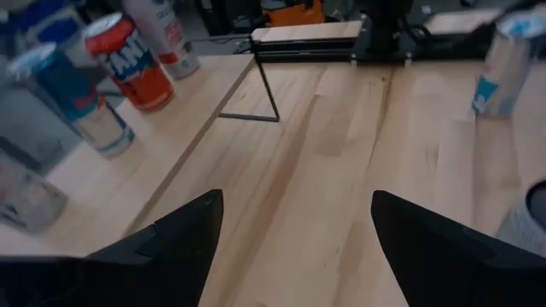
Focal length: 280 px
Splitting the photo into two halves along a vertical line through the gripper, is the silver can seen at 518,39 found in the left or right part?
Right
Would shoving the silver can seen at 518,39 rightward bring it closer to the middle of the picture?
No
